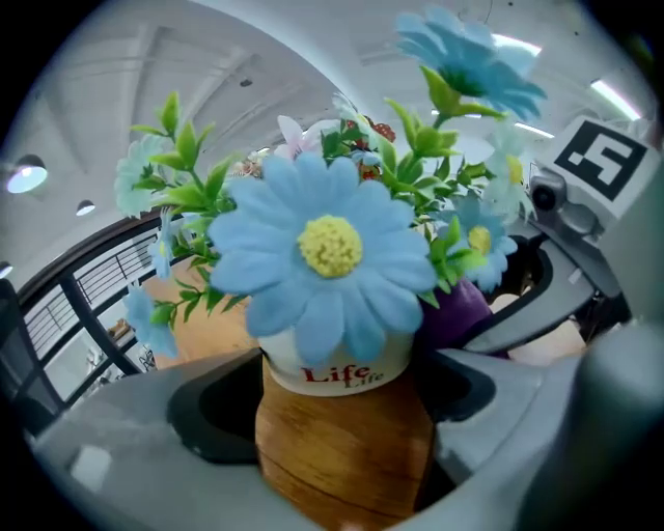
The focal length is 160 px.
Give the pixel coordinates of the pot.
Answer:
(338, 375)

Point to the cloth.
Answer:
[457, 312]

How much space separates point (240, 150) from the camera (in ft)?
14.120
